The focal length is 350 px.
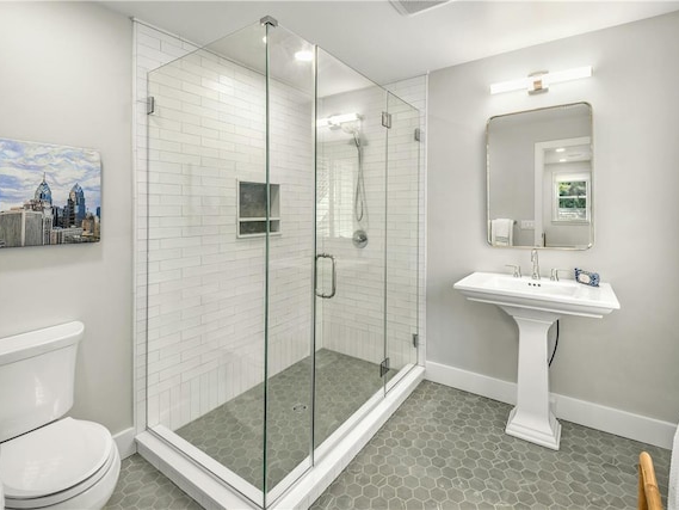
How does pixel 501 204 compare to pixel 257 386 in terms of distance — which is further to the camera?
pixel 501 204

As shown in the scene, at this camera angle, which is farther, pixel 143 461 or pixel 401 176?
pixel 401 176

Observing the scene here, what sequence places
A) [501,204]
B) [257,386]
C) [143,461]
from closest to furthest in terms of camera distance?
[257,386]
[143,461]
[501,204]

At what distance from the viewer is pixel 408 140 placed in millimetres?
2775

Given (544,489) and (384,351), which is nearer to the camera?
(544,489)

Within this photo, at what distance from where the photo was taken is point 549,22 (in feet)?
6.89

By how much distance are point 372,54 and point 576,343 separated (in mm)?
2497

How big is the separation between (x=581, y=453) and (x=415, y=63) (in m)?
2.87

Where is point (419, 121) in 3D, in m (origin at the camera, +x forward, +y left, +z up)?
(2.89, -0.67, 1.12)

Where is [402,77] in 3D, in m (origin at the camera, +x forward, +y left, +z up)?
(2.92, -0.54, 1.50)

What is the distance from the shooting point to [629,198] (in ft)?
7.02

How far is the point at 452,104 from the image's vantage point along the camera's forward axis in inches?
107

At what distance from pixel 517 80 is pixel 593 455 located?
245cm

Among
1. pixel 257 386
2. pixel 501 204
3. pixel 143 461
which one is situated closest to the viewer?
pixel 257 386

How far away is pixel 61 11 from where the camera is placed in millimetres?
1800

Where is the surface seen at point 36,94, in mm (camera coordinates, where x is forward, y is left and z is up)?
(1732, 1464, 774)

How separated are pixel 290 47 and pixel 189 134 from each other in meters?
0.80

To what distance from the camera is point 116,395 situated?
208cm

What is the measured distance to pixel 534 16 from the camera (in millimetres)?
2036

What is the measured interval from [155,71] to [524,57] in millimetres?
2450

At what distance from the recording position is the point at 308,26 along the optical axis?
7.15 ft

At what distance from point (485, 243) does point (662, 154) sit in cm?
114

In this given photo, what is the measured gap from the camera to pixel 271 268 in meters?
1.64
